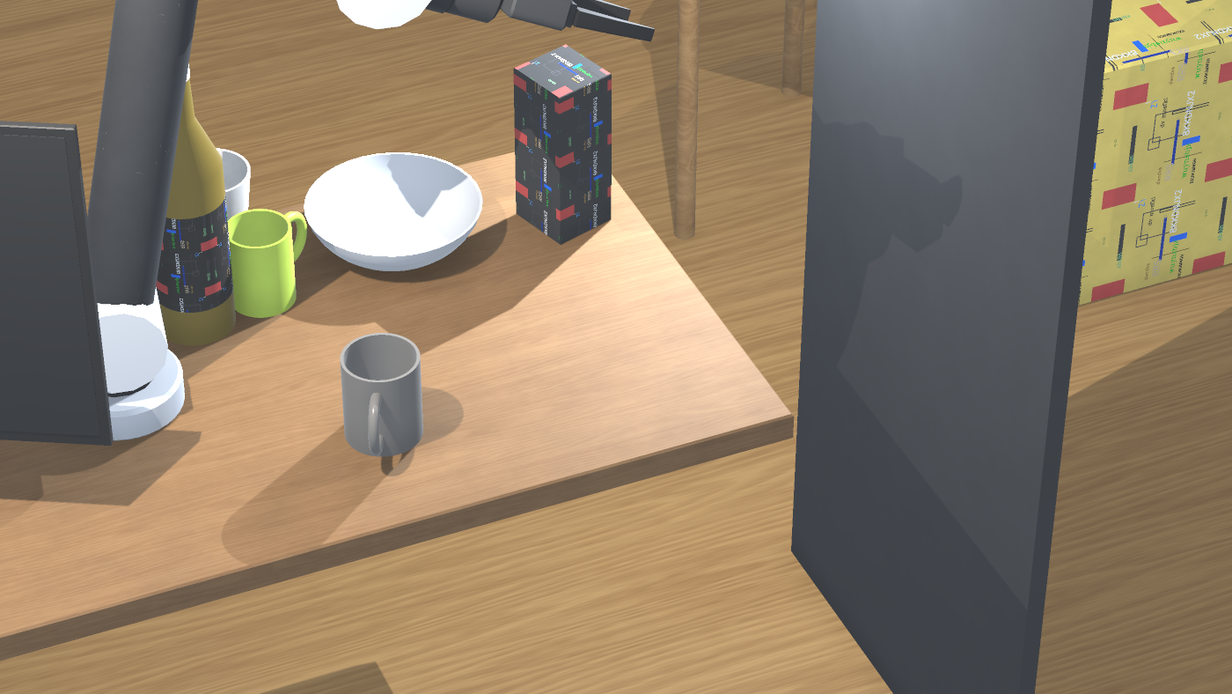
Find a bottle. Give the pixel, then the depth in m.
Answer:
(195, 241), 3.137 m

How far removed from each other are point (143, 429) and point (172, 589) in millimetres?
211

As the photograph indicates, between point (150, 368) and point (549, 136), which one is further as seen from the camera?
point (549, 136)

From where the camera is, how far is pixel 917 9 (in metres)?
3.311

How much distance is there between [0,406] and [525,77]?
2.093 ft

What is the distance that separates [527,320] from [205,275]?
317 mm

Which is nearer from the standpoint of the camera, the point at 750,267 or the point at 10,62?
the point at 750,267

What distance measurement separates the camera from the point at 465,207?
334.3 cm

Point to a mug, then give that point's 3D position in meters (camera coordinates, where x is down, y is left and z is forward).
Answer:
(265, 260), at (-0.083, 0.337, 3.204)

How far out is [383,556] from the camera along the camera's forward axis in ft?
13.139

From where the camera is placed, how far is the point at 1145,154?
4281mm

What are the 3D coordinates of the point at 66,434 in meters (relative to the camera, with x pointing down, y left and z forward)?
(0.078, 0.488, 2.962)

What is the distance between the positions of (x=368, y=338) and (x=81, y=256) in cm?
33.9

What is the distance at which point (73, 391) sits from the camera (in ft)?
9.613

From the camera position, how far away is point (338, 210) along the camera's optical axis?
335.4cm

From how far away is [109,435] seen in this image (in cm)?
295.9

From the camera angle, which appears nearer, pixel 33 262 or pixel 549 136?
pixel 33 262

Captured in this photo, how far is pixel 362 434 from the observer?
10.073 feet

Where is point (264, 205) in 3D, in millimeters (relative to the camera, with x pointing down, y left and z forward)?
(-194, 482, 4571)
